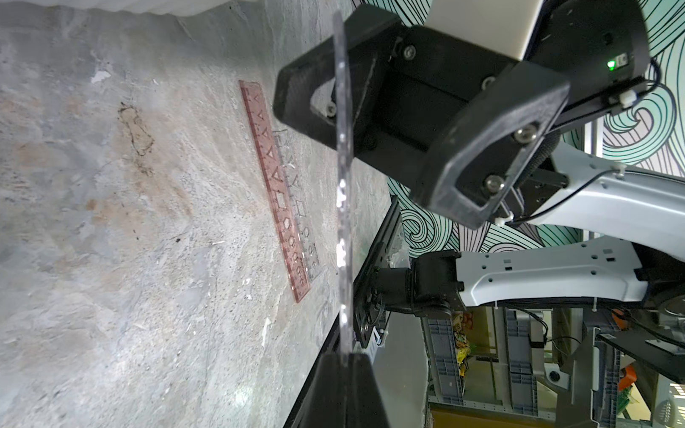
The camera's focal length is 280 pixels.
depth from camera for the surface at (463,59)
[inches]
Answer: It's 5.3 in away.
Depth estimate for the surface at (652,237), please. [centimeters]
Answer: About 27.0 cm from the camera.
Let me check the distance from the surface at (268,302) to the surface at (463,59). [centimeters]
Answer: About 23.1 cm.
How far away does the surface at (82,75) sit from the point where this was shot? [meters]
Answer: About 0.147 m.
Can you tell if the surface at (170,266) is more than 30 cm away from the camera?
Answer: No.
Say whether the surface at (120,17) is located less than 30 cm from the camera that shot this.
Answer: Yes.
